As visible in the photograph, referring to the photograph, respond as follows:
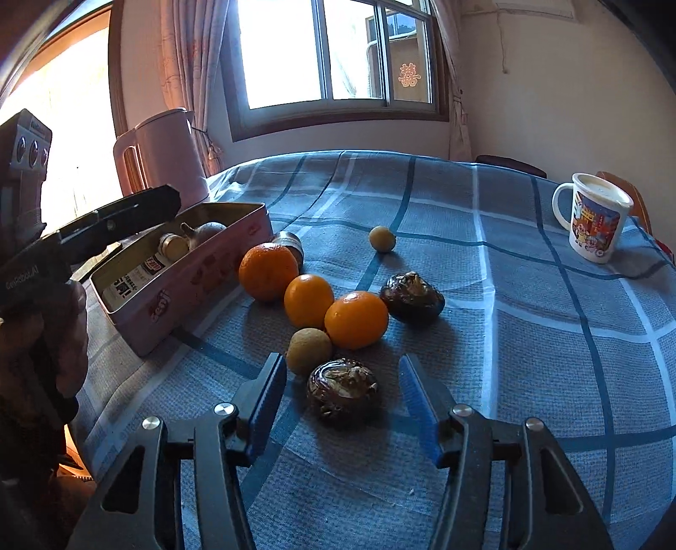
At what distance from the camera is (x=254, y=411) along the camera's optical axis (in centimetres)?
7.8

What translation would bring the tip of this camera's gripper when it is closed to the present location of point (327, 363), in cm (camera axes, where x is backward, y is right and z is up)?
(-0.5, -0.8, -0.2)

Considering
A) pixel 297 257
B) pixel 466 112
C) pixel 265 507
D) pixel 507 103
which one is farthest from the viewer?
pixel 466 112

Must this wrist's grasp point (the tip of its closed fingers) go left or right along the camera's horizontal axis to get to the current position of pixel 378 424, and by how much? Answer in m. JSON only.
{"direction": "right", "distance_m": 0.019}

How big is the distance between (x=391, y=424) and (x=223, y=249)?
0.204 m

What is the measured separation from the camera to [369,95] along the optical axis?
1425mm

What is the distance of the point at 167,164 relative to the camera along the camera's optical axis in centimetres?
38.3

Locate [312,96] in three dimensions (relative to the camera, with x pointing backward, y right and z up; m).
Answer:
(-1.213, -0.167, 1.154)

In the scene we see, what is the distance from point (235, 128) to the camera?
99.4cm

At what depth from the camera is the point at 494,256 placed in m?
0.229

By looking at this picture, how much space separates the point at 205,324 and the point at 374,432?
0.506ft

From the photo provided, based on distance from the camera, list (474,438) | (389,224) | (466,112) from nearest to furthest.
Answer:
(474,438) < (389,224) < (466,112)

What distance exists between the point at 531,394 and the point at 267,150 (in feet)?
4.553

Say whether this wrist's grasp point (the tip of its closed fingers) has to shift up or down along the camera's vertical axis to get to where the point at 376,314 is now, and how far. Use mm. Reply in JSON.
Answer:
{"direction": "up", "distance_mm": 23}

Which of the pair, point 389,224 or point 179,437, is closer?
point 179,437

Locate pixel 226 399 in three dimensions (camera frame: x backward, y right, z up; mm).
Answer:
(-138, -70, -66)

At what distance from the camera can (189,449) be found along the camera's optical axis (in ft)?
0.201

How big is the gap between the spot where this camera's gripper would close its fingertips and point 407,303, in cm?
5.7

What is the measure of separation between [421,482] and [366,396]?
5.4 cm

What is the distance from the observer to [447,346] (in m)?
0.158

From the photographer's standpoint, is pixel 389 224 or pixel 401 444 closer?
pixel 401 444

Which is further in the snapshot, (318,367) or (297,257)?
(297,257)

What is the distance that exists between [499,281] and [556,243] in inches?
6.75

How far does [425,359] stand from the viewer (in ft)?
0.499

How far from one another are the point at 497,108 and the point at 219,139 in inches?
89.36

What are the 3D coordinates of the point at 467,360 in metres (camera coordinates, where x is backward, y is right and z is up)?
(-0.146, 0.079, -0.043)

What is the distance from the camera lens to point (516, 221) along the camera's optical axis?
0.298m
